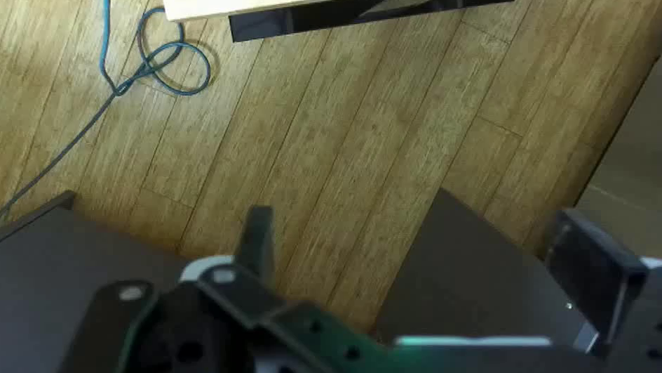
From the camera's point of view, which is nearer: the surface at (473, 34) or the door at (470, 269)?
the door at (470, 269)

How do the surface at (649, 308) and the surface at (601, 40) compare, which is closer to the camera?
the surface at (649, 308)

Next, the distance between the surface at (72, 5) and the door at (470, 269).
1.028m

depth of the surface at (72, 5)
1.140m

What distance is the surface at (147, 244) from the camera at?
1.206m

